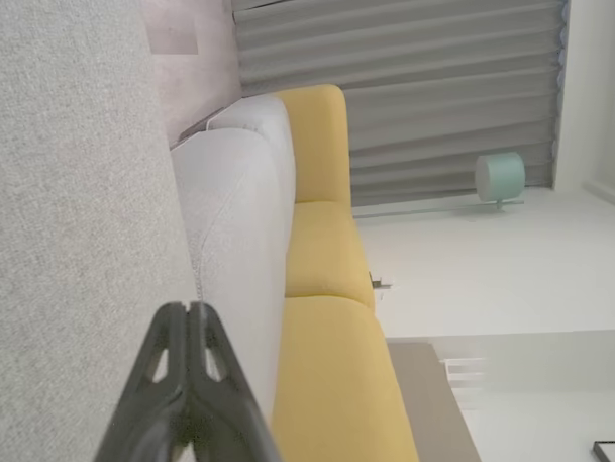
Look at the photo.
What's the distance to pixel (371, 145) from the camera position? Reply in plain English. Pixel (371, 145) sits 375.7 cm from the camera.
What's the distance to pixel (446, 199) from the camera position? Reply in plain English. Pixel (446, 199) sits 384.6 cm from the camera.
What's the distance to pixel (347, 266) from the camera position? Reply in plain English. Pixel (347, 266) sits 199.9 cm from the camera.
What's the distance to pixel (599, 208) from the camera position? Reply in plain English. Pixel (599, 208) sits 334.4 cm from the camera.
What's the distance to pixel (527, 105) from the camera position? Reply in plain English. Pixel (527, 105) sits 369.2 cm from the camera.
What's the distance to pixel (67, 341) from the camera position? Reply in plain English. Pixel (67, 341) sits 19.7 cm from the camera.
